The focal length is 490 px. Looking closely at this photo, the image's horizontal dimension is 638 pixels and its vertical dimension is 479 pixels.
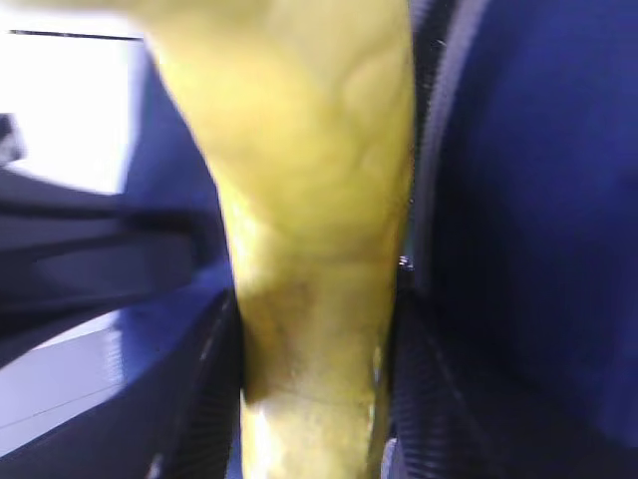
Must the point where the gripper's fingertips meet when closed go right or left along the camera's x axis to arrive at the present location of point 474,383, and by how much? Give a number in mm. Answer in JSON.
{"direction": "right", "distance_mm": 25}

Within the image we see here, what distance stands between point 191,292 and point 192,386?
105 mm

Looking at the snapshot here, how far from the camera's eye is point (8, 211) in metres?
0.15

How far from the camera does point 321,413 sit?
11.2 cm

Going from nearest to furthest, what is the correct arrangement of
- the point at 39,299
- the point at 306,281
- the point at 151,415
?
1. the point at 151,415
2. the point at 306,281
3. the point at 39,299

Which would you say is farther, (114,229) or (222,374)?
(114,229)

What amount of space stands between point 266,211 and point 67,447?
0.05 m

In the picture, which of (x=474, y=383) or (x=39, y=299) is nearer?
(x=474, y=383)

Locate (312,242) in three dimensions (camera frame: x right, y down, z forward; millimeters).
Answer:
(-2, 4, 93)

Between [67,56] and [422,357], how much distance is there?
66.1cm

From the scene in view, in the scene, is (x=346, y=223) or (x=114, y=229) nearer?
(x=346, y=223)

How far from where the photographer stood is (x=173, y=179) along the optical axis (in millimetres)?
162

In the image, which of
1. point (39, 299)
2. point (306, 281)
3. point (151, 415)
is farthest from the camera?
point (39, 299)

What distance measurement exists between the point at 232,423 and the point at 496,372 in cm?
5.5

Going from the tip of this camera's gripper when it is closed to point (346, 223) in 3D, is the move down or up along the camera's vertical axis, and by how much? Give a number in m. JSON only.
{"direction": "up", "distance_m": 0.025}

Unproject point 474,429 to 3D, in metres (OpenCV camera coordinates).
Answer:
(0.020, 0.028, 0.066)

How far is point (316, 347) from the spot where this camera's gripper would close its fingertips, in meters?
0.02

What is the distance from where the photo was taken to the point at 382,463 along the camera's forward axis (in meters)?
0.12

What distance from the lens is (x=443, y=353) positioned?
0.09 m

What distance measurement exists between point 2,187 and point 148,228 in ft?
0.15

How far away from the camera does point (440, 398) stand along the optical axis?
7.9cm

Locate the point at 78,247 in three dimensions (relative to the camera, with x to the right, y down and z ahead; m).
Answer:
(-0.076, 0.008, 0.153)

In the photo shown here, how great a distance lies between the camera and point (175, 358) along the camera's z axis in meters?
0.09

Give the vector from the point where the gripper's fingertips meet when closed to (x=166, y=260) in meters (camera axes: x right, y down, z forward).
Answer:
(-0.051, -0.012, 0.046)

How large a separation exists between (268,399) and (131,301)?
0.263ft

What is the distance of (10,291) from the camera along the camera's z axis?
0.15 metres

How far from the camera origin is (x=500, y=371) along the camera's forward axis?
0.271ft
